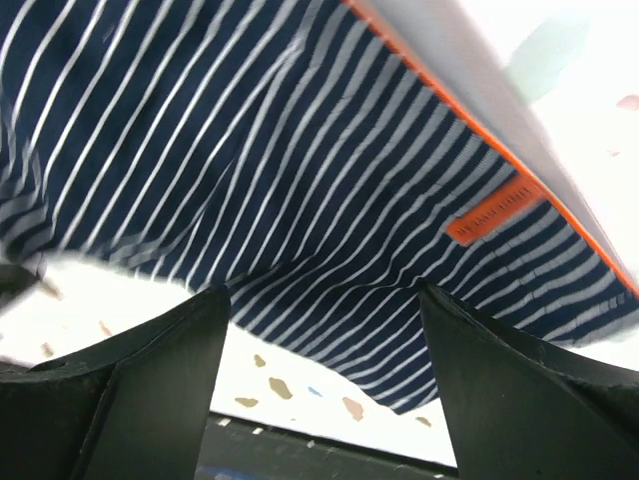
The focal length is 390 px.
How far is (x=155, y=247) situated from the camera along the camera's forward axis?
0.157 meters

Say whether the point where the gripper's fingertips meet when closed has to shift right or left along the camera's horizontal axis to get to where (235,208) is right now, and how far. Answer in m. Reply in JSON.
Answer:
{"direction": "left", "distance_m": 0.032}

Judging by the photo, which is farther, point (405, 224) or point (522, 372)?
point (405, 224)

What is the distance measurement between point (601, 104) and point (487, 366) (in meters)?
0.076

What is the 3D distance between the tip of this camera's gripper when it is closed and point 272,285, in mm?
22

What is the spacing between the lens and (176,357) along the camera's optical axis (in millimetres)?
97

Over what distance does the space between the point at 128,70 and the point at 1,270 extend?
0.070 meters

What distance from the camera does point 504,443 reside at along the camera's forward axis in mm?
80

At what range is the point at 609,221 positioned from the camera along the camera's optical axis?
0.386 ft

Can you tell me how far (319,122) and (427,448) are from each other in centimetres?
17.2

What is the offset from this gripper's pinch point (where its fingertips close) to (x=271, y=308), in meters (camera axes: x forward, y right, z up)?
(0.013, -0.022, -0.008)

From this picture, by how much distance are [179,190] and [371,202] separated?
0.069m

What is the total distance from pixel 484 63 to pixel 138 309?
7.84 inches

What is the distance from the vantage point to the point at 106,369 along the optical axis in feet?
0.232

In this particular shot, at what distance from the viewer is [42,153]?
13.4 cm

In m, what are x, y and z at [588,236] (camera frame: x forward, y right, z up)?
(0.118, 0.079, 0.003)

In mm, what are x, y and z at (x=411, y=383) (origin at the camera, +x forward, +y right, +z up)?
(171, 37, -60)

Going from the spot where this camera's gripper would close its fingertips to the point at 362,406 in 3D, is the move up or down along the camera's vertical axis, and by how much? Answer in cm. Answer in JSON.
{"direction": "down", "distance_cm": 6.3}

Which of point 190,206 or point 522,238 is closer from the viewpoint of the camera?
point 522,238

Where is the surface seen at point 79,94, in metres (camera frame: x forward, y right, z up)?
(0.123, -0.079, 0.048)

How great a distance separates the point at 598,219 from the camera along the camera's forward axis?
0.118 metres

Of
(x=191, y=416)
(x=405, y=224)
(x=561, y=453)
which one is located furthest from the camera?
(x=405, y=224)

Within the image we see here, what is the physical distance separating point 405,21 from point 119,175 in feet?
0.346

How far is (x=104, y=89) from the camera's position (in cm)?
12.2

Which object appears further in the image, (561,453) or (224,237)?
(224,237)

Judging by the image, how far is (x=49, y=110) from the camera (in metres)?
0.127

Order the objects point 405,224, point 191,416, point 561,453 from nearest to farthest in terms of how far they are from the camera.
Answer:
point 561,453
point 191,416
point 405,224
